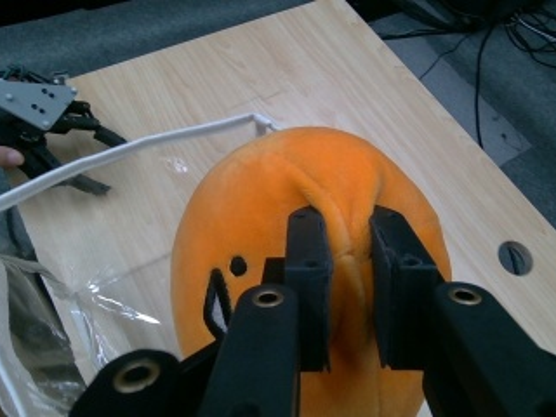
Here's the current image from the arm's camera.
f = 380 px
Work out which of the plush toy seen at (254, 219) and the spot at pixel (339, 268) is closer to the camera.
spot at pixel (339, 268)
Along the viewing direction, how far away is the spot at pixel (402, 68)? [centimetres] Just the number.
61.3
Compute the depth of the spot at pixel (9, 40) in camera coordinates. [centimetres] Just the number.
146.0
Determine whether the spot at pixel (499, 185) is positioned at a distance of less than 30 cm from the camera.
No
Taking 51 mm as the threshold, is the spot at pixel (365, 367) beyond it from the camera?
Yes
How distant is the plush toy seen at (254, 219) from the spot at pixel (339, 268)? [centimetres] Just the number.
3.5
